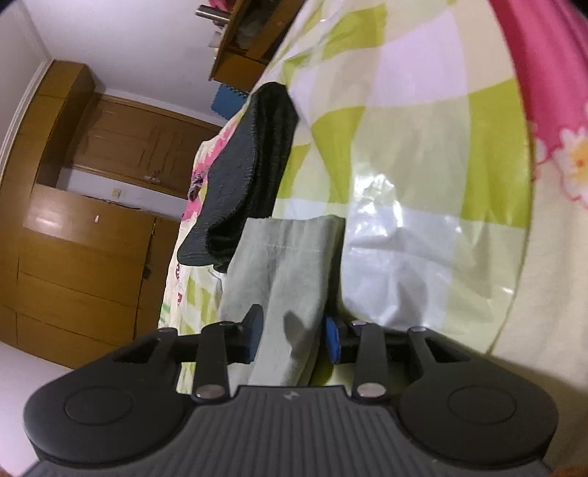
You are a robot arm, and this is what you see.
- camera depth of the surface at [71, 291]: 186.0cm
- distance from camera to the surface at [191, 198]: 114.3cm
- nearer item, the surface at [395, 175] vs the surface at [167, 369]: the surface at [167, 369]
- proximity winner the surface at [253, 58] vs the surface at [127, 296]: the surface at [253, 58]
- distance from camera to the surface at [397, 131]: 10.8cm
